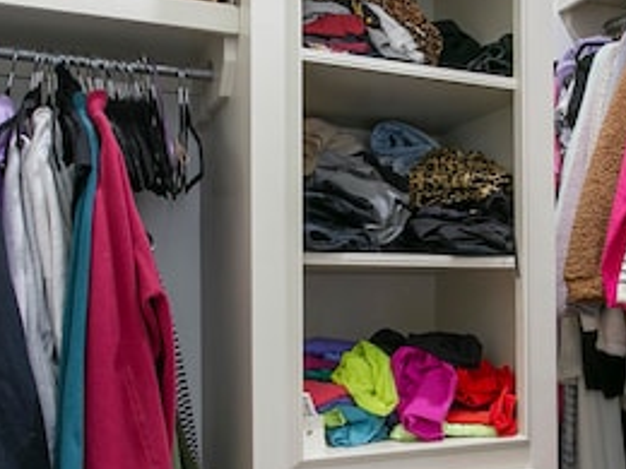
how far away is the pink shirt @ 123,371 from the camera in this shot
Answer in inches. ~56.4 inches
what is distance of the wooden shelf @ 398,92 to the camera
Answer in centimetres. ~176.7 centimetres
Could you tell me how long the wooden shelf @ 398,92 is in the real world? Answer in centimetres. ~37.9 centimetres
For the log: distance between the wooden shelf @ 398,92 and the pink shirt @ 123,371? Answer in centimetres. ~71.1 centimetres
